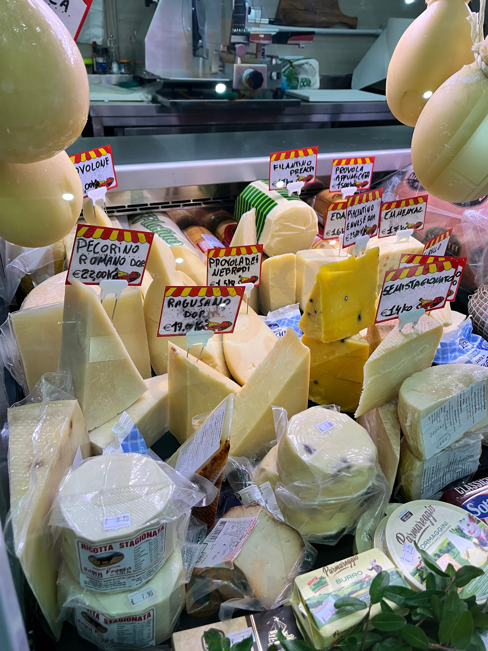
How far does the camera sit from the yellow cheese block with holes at (342, 298)? I need it in mm. -> 803
What is the direct line distance between the green striped cheese package at (278, 219) and the paper label with writing at (122, 560)? I need it in mm. -> 640
As seen in the photo, which lies farther from the camera: point (282, 266) or the paper label with writing at (122, 560)? -> point (282, 266)
Is it more than 410 millimeters from the camera to the handwritten price tag at (109, 255)? -> Yep
What's the depth to the green striped cheese package at (278, 219)? I need it in mm. -> 1044
